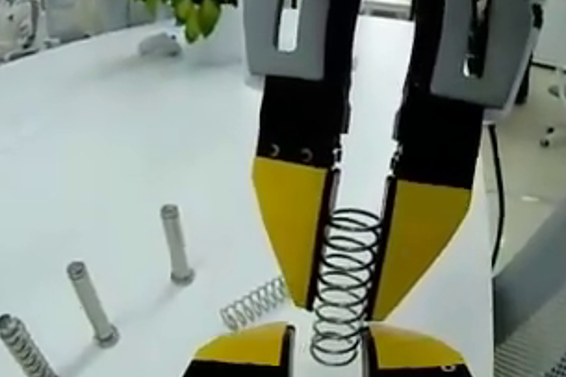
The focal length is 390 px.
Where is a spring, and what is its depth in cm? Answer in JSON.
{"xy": [342, 327], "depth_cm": 11.0}
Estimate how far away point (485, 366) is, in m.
0.20
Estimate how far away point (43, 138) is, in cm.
41.9
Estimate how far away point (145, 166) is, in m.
0.39
